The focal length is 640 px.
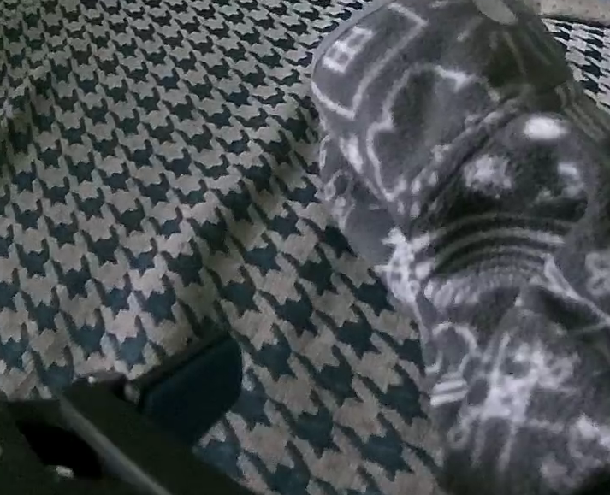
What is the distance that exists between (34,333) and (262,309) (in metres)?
0.094

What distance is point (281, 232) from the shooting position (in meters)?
0.278

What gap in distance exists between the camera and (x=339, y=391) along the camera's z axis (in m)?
0.220

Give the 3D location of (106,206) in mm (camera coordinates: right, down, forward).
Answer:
(-97, -18, 298)

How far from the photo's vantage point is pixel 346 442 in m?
0.205

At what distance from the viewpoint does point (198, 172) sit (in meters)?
0.315

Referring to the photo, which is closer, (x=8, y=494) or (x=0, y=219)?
(x=8, y=494)

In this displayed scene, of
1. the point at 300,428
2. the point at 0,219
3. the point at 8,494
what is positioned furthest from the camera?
the point at 0,219

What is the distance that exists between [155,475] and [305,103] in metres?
0.291

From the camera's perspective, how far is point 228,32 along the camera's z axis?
0.419 m

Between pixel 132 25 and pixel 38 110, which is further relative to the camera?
pixel 132 25

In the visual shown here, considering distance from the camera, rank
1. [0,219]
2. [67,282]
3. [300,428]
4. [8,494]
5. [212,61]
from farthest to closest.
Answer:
[212,61]
[0,219]
[67,282]
[300,428]
[8,494]

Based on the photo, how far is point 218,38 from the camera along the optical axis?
1.360 feet

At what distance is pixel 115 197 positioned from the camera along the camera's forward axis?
0.303 metres

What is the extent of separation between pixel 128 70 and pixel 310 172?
159 mm

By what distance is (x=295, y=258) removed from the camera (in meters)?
0.265

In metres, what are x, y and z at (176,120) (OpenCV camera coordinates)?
(-0.074, -0.069, 0.350)

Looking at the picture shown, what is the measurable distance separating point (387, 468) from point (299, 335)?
0.063 m

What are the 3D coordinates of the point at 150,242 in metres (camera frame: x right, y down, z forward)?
(-0.069, -0.001, 0.277)

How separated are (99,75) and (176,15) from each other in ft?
0.292

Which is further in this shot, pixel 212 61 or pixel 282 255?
pixel 212 61

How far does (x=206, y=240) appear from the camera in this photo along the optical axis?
0.269 m

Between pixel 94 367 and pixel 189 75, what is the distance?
0.214m
